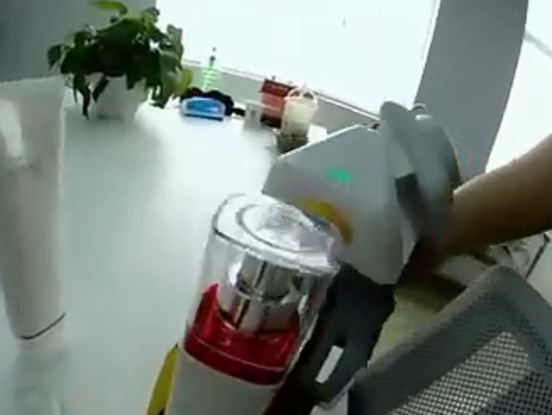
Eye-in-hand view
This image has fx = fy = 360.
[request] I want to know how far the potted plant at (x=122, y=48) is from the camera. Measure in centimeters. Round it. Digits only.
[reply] 77
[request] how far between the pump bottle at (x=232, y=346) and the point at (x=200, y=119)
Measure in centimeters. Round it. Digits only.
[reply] 111
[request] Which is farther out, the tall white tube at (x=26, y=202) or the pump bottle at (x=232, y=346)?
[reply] tall white tube
